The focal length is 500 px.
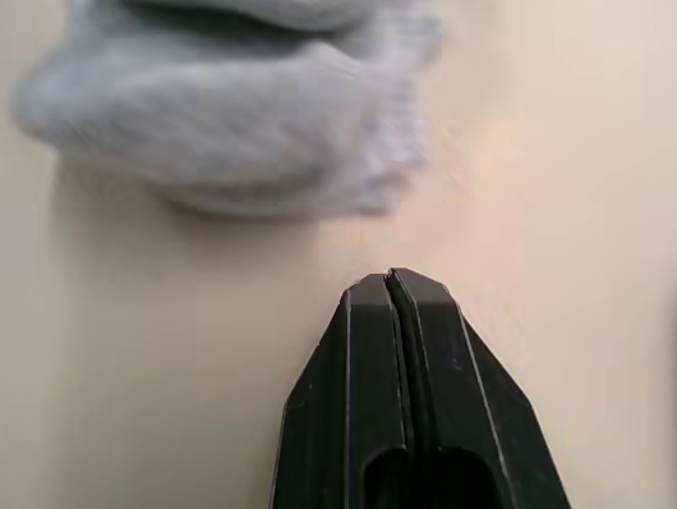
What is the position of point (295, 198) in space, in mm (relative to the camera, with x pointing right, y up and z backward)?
(-10, 13, -115)

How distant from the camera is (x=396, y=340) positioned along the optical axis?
2.72 inches

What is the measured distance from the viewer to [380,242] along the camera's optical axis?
0.117m

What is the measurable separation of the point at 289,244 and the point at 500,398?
0.219ft

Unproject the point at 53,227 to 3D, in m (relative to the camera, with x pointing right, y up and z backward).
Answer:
(-0.070, 0.007, -0.124)

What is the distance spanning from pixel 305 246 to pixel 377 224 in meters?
0.018

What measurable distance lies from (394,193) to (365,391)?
0.069m

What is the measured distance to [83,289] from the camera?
0.380 feet

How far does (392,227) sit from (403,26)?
0.198ft

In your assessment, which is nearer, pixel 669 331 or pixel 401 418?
pixel 401 418

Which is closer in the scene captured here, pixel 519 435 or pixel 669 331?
pixel 519 435

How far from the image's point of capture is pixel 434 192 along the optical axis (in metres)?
0.125

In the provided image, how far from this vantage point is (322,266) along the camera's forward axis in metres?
0.113

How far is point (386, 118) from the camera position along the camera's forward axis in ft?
0.410

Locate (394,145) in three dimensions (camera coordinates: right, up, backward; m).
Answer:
(0.014, 0.027, -0.125)

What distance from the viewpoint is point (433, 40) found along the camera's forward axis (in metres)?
0.153

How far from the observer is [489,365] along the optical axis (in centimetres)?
6.3

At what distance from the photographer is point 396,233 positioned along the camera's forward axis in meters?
0.118
